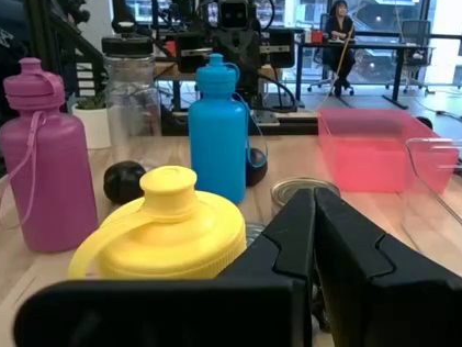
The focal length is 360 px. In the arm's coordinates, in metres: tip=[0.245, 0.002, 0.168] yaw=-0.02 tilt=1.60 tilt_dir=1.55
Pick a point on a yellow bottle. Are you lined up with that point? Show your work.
Yellow bottle: at (169, 219)
Going straight down, the gripper lands: below the image
Gap right in the image: about -0.044 m
Gap up in the image: about -0.007 m (measured parallel to the ground, though from here the point appears above the landing spot)
Image right, in the arm's axes = (cos(yaw), sin(yaw)) = (cos(-0.02), sin(-0.02)) = (1.000, -0.020)
Image up, in the arm's axes = (-sin(yaw), cos(yaw)) = (0.020, 1.000)
Move = gap right * image right + gap up * image up = -0.044 * (1.000, -0.020) + (-0.007) * (0.020, 1.000) = (-0.044, -0.006) m
New position = tip + move = (0.245, 0.002) + (-0.044, -0.006) = (0.201, -0.004) m
Distance to move = sqrt((-0.044)^2 + (-0.006)^2) = 0.044 m
Lined up (within 0.02 m)? 0.044 >= 0.02, so no
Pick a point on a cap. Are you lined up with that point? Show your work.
Cap: at (217, 76)
Going straight down, the gripper lands: below the image
Gap right in the image: about -0.091 m
Gap up in the image: about 0.326 m
Image right, in the arm's axes = (cos(yaw), sin(yaw)) = (cos(-0.02), sin(-0.02)) = (1.000, -0.020)
Image up, in the arm's axes = (-sin(yaw), cos(yaw)) = (0.020, 1.000)
Move = gap right * image right + gap up * image up = -0.091 * (1.000, -0.020) + 0.326 * (0.020, 1.000) = (-0.084, 0.328) m
New position = tip + move = (0.245, 0.002) + (-0.084, 0.328) = (0.161, 0.330) m
Distance to move = sqrt((-0.084)^2 + 0.328^2) = 0.339 m
Lined up (within 0.02 m)? 0.339 >= 0.02, so no
